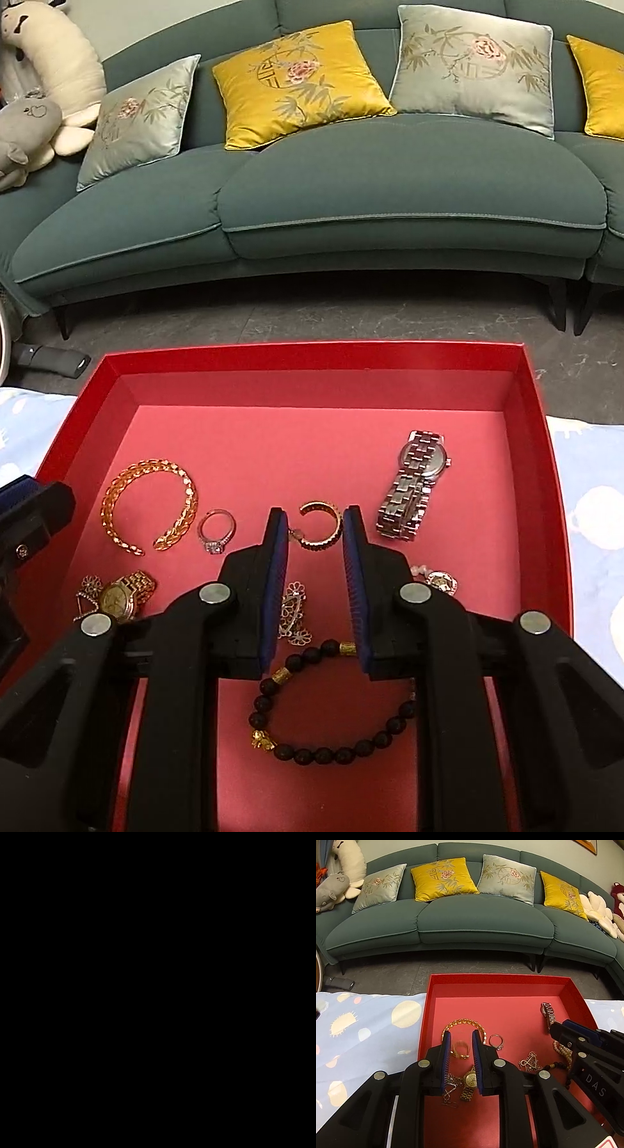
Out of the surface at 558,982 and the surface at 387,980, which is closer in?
the surface at 558,982

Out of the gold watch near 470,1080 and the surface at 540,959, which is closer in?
the gold watch near 470,1080

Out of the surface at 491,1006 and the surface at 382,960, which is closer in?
the surface at 491,1006

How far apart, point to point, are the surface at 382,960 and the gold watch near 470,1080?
1.117 metres

